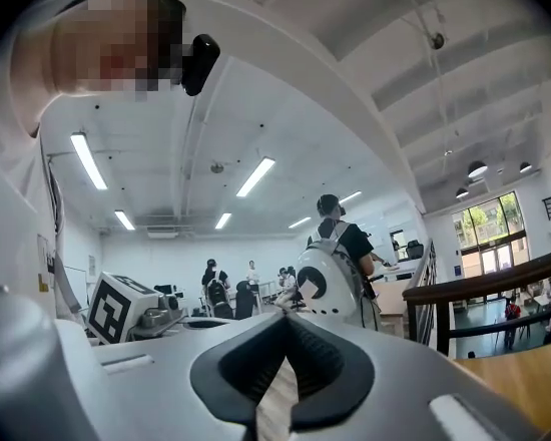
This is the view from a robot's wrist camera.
Between point [412, 146] and point [163, 266], the lens is nearest to point [412, 146].
Measured from the camera, point [354, 153] is 3.53 m away.
By my estimate, point [312, 131] is 2.80 m from the camera.
The distance from the camera to point [335, 143] is 3.18 m.
distance from point [264, 197] to point [354, 153] is roughly 3.05 m
Point [264, 197] appears at a camera distance of 5.18 m.
Along the camera's viewing axis, point [285, 198] is 5.53 m out.
